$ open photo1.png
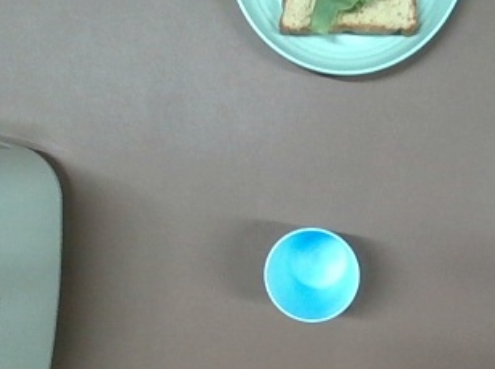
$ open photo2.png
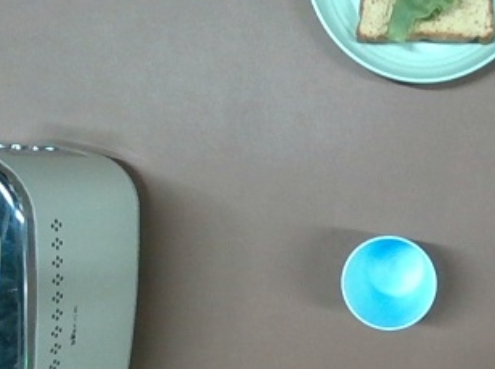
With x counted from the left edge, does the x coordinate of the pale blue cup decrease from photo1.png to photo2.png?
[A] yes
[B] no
B
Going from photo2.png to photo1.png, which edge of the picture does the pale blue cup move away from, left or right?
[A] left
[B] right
B
